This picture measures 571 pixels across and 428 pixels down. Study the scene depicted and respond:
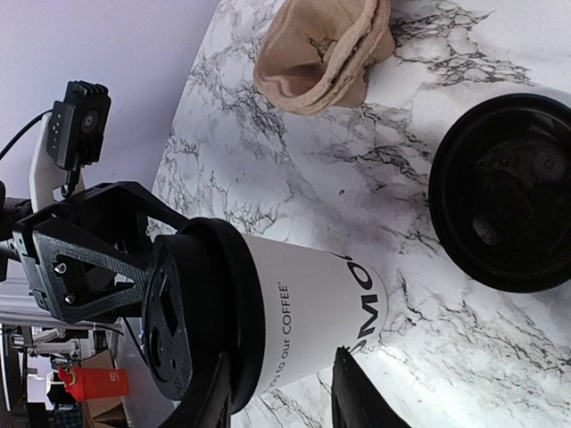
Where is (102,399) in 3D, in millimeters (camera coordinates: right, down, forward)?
(-509, 545, 674)

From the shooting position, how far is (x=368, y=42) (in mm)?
148

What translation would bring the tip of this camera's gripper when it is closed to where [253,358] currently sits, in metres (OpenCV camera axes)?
(-0.009, -0.002, 0.003)

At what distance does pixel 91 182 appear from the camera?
0.541 metres

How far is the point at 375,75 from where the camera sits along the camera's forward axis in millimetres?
199

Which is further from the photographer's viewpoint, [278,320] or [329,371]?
[329,371]

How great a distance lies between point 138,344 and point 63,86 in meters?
0.526

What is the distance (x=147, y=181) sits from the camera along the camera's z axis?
0.607m

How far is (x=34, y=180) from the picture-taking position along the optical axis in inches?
6.17

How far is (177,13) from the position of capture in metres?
0.498

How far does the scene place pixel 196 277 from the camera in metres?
0.101

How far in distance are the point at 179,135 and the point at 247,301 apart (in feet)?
1.514

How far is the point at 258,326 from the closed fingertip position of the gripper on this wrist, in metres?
0.016

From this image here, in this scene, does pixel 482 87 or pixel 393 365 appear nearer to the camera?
pixel 482 87

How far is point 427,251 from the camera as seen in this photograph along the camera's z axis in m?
0.156

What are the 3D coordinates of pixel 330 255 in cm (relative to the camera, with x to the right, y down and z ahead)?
(2.7, 2.3, 15.7)

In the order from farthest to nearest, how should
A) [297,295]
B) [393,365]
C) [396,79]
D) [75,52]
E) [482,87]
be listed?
1. [75,52]
2. [396,79]
3. [393,365]
4. [482,87]
5. [297,295]

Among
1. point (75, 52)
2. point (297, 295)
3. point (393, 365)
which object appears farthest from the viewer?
point (75, 52)

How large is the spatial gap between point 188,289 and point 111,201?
15.0 cm

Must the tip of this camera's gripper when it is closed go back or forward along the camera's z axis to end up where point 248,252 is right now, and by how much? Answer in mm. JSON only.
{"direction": "forward", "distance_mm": 18}

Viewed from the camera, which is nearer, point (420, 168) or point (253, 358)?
point (253, 358)

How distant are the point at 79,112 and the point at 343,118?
18.0cm

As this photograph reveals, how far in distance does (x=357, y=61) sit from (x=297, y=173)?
11.4 cm

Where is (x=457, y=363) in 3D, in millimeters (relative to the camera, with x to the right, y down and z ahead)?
(94, 80, 130)

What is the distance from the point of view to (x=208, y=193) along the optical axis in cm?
37.5

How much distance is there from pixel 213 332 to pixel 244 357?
0.54 inches

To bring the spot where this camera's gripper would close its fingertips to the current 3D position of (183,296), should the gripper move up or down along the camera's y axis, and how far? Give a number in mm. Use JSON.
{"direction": "up", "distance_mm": 24}
